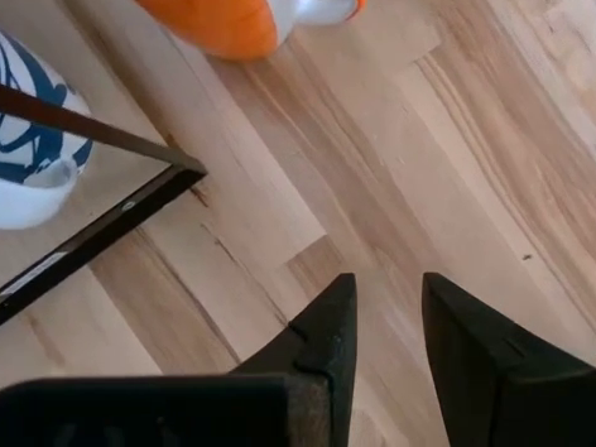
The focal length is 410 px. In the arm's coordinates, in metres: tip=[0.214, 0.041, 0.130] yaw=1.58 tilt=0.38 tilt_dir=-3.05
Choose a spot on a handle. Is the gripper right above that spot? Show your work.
Handle: at (317, 15)
Where the gripper would land: (380, 256)
Offset right in the image ≈ -0.035 m
Offset up in the image ≈ 0.129 m
Image right, in the arm's axes = (cos(yaw), sin(yaw)) = (cos(1.58), sin(1.58)) = (-0.009, 1.000)
Image up, in the arm's axes = (-sin(yaw), cos(yaw)) = (-1.000, -0.009)
Move = offset right · image right + offset up · image up = -0.035 · (-0.009, 1.000) + 0.129 · (-1.000, -0.009) = (-0.129, -0.036) m
New position = tip + move = (0.214, 0.041) + (-0.129, -0.036) = (0.085, 0.005) m
Length of the move = √((-0.129)² + (-0.036)²) = 0.134 m
Lined up (within 0.02 m)? 0.134 ≥ 0.02, so no
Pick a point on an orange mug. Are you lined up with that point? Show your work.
Orange mug: at (236, 23)
Where the gripper would land: (380, 256)
Offset right in the image ≈ -0.065 m
Offset up in the image ≈ 0.108 m
Image right, in the arm's axes = (cos(yaw), sin(yaw)) = (cos(1.58), sin(1.58)) = (-0.009, 1.000)
Image up, in the arm's axes = (-sin(yaw), cos(yaw)) = (-1.000, -0.009)
Move = offset right · image right + offset up · image up = -0.065 · (-0.009, 1.000) + 0.108 · (-1.000, -0.009) = (-0.107, -0.066) m
New position = tip + move = (0.214, 0.041) + (-0.107, -0.066) = (0.107, -0.025) m
Length of the move = √((-0.107)² + (-0.066)²) = 0.126 m
Lined up (within 0.02 m)? 0.126 ≥ 0.02, so no
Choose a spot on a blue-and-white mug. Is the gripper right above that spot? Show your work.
Blue-and-white mug: at (14, 162)
Where the gripper would land: (380, 256)
Offset right in the image ≈ -0.139 m
Offset up in the image ≈ 0.041 m
Image right, in the arm's axes = (cos(yaw), sin(yaw)) = (cos(1.58), sin(1.58)) = (-0.009, 1.000)
Image up, in the arm's axes = (-sin(yaw), cos(yaw)) = (-1.000, -0.009)
Move = offset right · image right + offset up · image up = -0.139 · (-0.009, 1.000) + 0.041 · (-1.000, -0.009) = (-0.040, -0.139) m
New position = tip + move = (0.214, 0.041) + (-0.040, -0.139) = (0.174, -0.098) m
Length of the move = √((-0.040)² + (-0.139)²) = 0.145 m
Lined up (within 0.02 m)? 0.145 ≥ 0.02, so no
